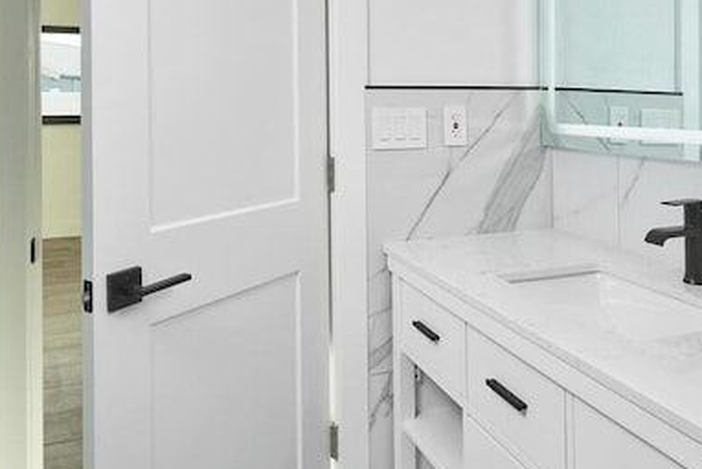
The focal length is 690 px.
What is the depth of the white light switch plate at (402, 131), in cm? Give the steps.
Opposite edges: (370, 127), (426, 127)
Actual span ≈ 15.2 cm
Span in the image = 426 - 370 = 56 px
Distance = focal length * actual span / span in the image = 690 * 15.2 / 56 = 187.3 cm
